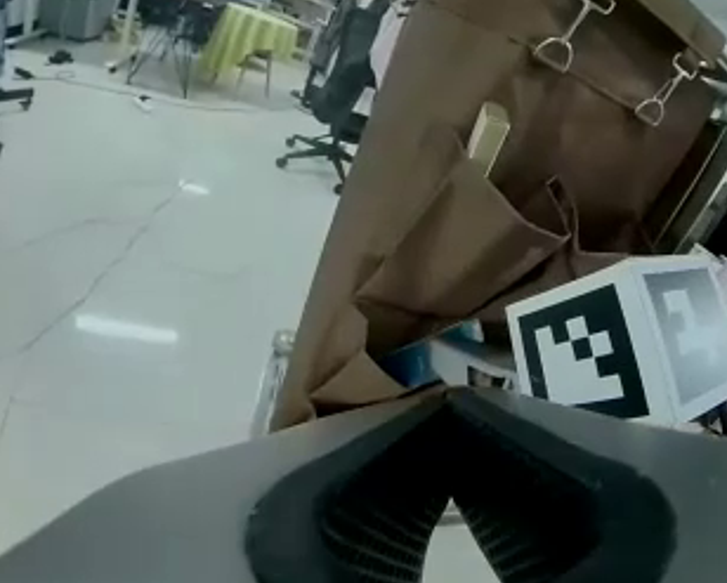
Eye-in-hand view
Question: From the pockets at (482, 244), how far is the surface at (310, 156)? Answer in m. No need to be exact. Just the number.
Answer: 2.02

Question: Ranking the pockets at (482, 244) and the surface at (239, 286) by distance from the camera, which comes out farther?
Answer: surface at (239, 286)

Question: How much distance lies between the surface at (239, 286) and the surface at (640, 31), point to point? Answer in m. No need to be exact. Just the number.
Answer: 1.22

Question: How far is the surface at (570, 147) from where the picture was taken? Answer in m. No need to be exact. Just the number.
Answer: 0.22

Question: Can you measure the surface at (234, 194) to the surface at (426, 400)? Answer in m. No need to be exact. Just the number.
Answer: 1.64

